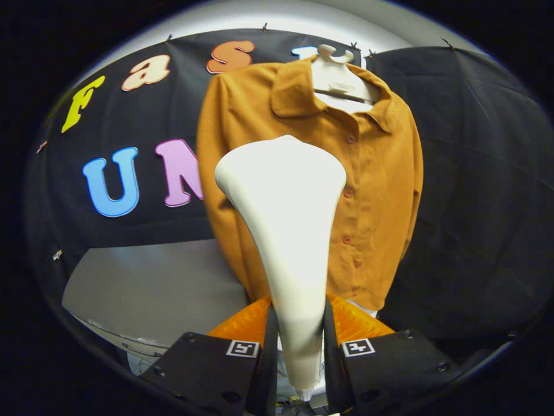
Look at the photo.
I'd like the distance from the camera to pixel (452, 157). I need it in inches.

around 19.2 in

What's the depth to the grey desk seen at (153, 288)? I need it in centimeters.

around 26.5 cm

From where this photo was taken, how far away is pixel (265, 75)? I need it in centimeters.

around 21.9 cm

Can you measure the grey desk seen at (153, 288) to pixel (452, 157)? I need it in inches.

around 41.2 in

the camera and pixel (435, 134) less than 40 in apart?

yes

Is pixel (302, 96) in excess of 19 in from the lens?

no

